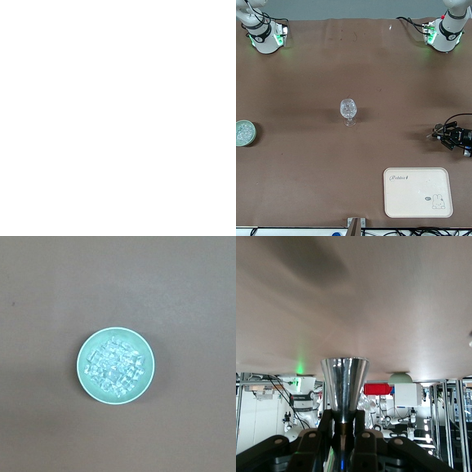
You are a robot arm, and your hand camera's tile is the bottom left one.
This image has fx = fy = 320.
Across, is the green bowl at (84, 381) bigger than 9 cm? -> Yes
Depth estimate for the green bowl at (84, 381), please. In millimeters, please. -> 573
